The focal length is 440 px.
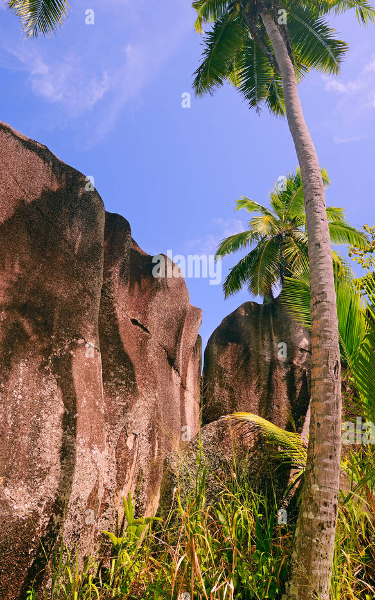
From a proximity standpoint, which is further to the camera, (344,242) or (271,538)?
(344,242)

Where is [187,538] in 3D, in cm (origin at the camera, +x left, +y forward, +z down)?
(0, 387, 207)

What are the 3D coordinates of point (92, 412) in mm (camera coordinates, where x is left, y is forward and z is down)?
(1043, 4865, 1229)

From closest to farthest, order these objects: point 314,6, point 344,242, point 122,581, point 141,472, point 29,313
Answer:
point 122,581 < point 29,313 < point 141,472 < point 314,6 < point 344,242

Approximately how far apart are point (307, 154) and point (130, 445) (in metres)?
4.42

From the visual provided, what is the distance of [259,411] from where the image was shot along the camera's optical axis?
8.76m

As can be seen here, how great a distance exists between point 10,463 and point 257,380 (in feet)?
19.1

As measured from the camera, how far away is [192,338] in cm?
814

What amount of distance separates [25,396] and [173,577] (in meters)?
2.10

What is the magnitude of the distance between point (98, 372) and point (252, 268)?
8133 mm

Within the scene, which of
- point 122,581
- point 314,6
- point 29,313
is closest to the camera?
point 122,581

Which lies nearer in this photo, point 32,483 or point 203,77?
point 32,483

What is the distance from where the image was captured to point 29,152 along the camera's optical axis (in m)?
5.31

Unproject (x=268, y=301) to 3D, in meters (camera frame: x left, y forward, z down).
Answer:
(-2.09, 11.57, 0.04)

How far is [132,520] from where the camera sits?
4485mm

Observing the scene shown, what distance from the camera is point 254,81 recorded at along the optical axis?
31.3 ft

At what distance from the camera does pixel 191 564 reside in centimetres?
375

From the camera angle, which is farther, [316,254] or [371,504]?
[316,254]

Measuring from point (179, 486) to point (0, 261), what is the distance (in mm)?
2890

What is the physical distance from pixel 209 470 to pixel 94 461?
1.54 m

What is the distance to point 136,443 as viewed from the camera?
18.8ft

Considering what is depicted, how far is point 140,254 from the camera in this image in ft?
22.9

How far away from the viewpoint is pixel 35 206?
5134 mm
